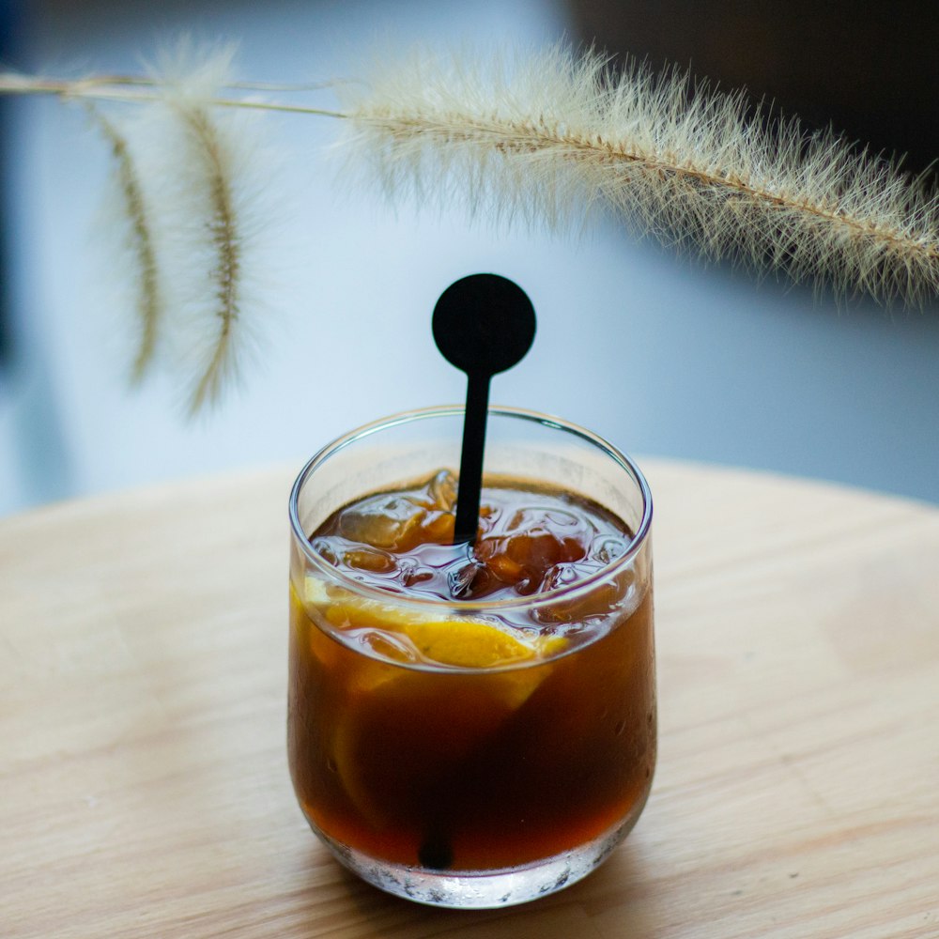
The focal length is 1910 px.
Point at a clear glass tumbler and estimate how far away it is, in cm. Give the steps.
Location: (471, 726)
Opposite edges: (460, 410), (471, 906)
Span in the image = sqrt((471 - 460)**2 + (906 - 410)**2) = 496 px
Actual span ~ 10.9 cm
Depth = focal length * actual span / span in the image = 1910 * 10.9 / 496 = 42.0 cm
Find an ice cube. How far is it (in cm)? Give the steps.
Location: (383, 521)
Opposite edges: (339, 524), (425, 516)
Span in the image = sqrt((425 - 339)**2 + (524 - 516)**2) = 86 px
Actual span ~ 2.1 cm
Depth = focal length * actual span / span in the image = 1910 * 2.1 / 86 = 46.6 cm
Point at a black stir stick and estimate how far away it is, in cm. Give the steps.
Location: (482, 353)
Opposite edges: (465, 541), (487, 274)
Span in the image = sqrt((487 - 465)**2 + (541 - 274)**2) = 268 px
Actual span ~ 6.1 cm
Depth = focal length * actual span / span in the image = 1910 * 6.1 / 268 = 43.5 cm
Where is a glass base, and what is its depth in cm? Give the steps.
Location: (484, 881)
Opposite edges: (349, 869), (628, 833)
Span in the image = sqrt((628 - 349)**2 + (869 - 833)**2) = 281 px
Actual span ~ 6.4 cm
Depth = focal length * actual span / span in the image = 1910 * 6.4 / 281 = 43.5 cm
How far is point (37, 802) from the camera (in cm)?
47.5
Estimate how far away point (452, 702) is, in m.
0.406
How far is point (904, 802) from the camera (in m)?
0.472
